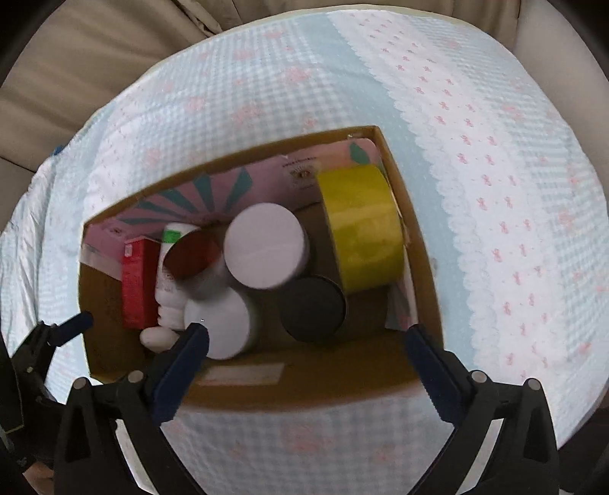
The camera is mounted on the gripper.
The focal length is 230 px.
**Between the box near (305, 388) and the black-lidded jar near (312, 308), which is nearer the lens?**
the box

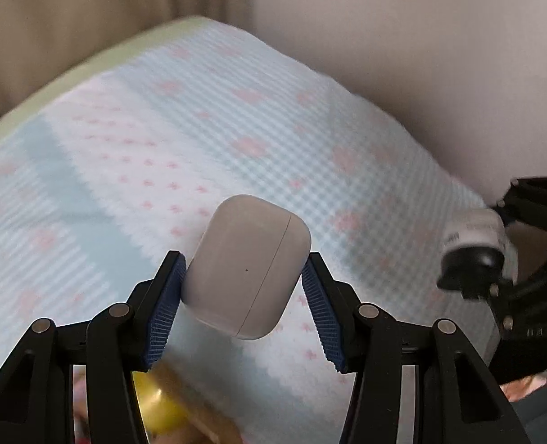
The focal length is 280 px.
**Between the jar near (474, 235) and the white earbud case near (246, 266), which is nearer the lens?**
the white earbud case

